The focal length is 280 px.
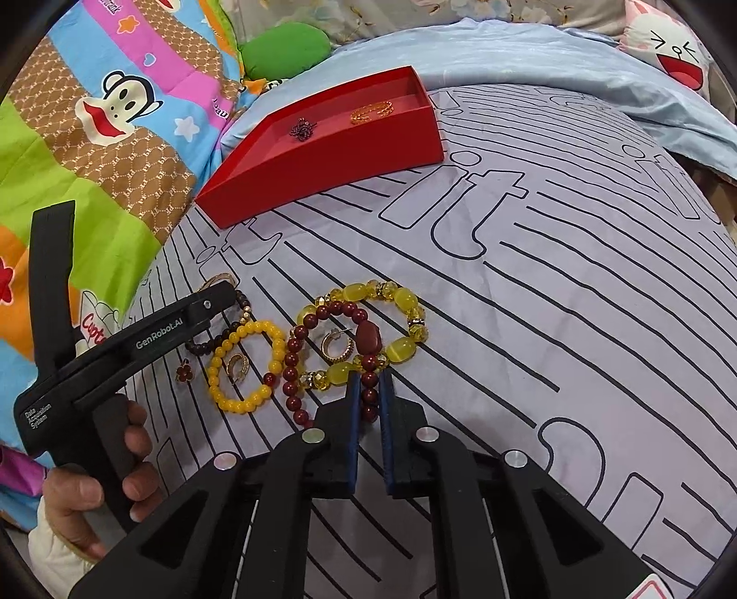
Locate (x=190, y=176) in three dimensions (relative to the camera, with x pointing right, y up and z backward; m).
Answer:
(-0.320, 0.238, -0.394)

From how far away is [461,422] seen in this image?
10.8 cm

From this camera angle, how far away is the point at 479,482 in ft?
0.20

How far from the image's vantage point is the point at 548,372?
10.4 centimetres

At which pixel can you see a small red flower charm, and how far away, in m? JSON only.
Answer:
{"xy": [184, 371], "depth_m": 0.174}

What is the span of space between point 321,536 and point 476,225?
0.607 feet

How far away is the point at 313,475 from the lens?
6.3 cm

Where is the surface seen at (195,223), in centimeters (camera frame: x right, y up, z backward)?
(-23.6, 11.7, -32.3)

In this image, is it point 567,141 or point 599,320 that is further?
point 567,141

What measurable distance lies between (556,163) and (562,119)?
0.11 m

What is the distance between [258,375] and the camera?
15.7cm

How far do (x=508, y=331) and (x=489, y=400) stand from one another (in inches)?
1.31

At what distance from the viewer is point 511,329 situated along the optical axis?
0.12 m

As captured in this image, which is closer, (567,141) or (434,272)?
(434,272)

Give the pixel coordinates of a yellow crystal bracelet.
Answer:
(396, 323)

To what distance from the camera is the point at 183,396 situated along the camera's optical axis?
0.560 feet

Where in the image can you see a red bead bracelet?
(369,392)

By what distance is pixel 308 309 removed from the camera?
0.17 metres

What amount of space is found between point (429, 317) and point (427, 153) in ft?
0.46

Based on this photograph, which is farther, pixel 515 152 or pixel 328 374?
pixel 515 152
